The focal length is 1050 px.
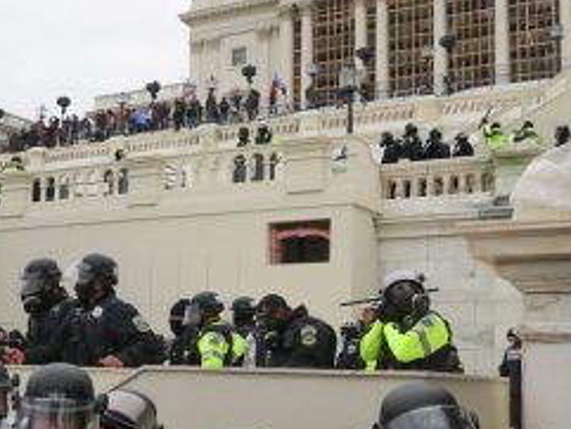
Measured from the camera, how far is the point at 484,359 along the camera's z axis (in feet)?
51.6

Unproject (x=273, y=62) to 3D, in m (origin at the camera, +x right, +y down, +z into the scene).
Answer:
(-0.71, -8.18, 57.40)

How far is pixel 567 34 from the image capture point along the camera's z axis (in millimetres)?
48573

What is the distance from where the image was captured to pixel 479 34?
171ft

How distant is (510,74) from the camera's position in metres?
49.8

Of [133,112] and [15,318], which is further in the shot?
[133,112]

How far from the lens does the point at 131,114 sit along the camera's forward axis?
3656cm

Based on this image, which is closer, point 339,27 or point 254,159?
point 254,159

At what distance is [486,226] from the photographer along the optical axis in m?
4.61

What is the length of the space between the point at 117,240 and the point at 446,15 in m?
36.4

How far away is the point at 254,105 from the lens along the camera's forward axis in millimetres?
35209

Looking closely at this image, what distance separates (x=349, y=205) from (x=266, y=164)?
1935 millimetres

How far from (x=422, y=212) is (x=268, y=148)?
2.80 metres

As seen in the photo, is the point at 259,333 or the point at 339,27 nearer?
the point at 259,333

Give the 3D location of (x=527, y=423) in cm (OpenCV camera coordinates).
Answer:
(104, 91, 468)

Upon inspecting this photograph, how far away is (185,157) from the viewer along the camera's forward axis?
749 inches

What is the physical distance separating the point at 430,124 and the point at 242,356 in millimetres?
19781

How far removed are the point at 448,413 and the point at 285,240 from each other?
1372 cm

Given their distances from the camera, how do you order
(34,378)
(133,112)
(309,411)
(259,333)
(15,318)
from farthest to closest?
(133,112)
(15,318)
(259,333)
(309,411)
(34,378)

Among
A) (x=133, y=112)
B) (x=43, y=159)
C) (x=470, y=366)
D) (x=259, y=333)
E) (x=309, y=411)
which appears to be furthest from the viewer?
(x=133, y=112)

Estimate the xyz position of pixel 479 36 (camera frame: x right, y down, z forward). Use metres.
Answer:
(9.14, -8.44, 52.11)

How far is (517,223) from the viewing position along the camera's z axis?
4502 millimetres

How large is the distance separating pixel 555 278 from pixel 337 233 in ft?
40.2
